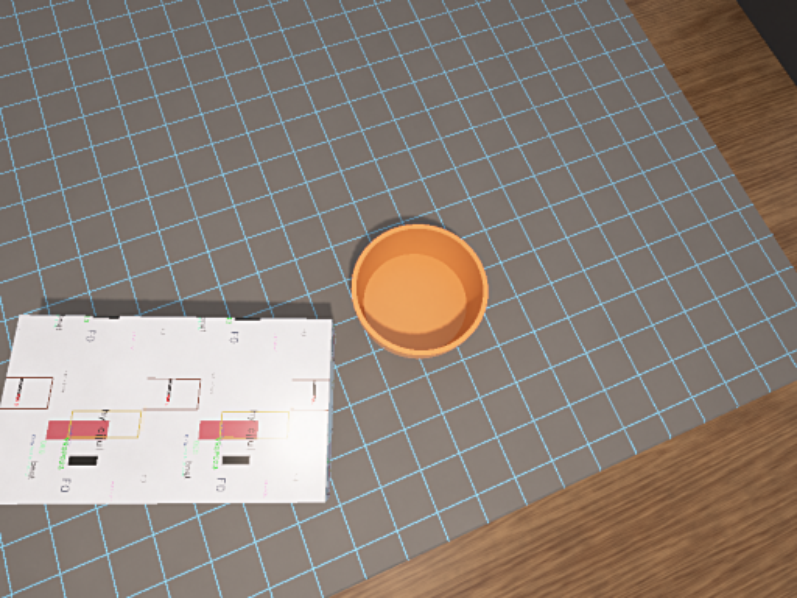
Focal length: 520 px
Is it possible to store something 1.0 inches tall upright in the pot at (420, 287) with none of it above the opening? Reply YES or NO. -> YES.
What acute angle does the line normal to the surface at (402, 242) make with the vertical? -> Approximately 83°.
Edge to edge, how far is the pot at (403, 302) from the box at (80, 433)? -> Approximately 0.8 inches.
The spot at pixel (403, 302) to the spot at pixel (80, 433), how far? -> Approximately 10.1 inches.
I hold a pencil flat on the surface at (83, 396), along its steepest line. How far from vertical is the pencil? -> Approximately 90°.
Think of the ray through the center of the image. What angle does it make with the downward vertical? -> Approximately 17°.
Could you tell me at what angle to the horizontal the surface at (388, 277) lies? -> Approximately 0°.
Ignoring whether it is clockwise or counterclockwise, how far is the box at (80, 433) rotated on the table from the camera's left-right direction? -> Approximately 0°.
